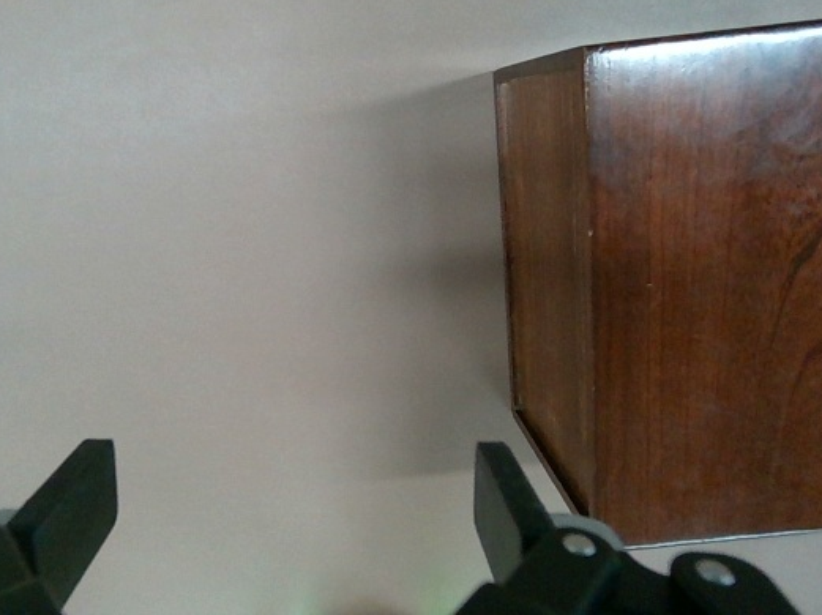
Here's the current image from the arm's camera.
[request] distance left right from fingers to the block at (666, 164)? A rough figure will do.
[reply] right 21 cm
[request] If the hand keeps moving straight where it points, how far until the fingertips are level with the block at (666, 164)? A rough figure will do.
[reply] roughly 22 cm
